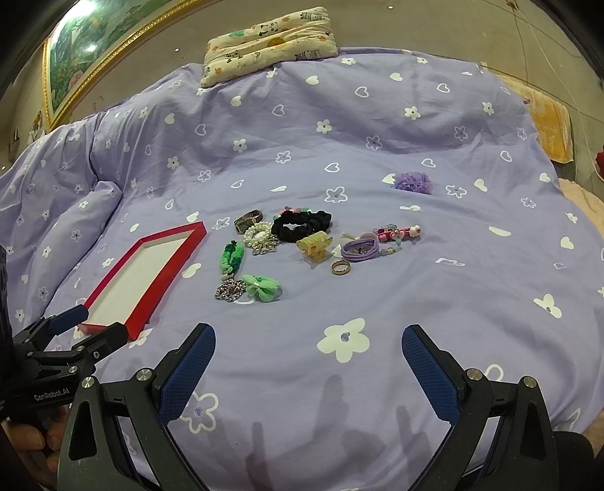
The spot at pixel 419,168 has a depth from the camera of 47.2 cm.
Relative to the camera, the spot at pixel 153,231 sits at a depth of 53.2 cm.
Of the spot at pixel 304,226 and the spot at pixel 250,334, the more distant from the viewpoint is the spot at pixel 304,226.
